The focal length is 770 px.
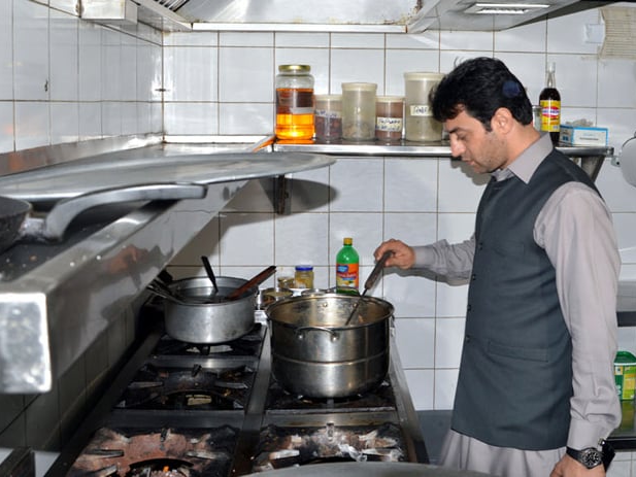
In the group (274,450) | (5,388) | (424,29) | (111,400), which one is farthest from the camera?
(424,29)

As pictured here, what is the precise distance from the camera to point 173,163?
73 cm

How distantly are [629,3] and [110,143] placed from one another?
6.49ft

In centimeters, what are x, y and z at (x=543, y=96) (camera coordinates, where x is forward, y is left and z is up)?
(272, -80, 50)

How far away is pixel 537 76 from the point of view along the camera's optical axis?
2850mm

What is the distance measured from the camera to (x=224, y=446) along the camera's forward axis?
5.20 feet

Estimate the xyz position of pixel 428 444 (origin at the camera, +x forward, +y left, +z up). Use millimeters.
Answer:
(2965, -425, -794)

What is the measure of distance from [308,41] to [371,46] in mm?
230

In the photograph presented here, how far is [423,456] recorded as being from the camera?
1.54m

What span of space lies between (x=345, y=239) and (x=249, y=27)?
831mm

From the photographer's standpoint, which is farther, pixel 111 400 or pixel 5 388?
pixel 111 400

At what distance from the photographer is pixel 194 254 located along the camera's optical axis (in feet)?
9.36

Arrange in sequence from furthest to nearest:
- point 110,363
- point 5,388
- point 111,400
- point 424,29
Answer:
point 424,29
point 110,363
point 111,400
point 5,388

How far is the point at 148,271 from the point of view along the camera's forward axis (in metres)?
0.57

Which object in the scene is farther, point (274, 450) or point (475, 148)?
point (475, 148)

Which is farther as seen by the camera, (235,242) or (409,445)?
(235,242)

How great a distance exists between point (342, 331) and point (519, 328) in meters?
0.42

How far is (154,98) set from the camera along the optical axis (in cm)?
268

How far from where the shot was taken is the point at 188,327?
216 cm

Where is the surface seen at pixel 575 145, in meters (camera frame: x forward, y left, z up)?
(2.55, -0.85, 0.31)

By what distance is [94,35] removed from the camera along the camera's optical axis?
1.90 m

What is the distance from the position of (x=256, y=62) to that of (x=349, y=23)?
1.20ft

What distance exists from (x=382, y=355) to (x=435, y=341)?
1.15 m
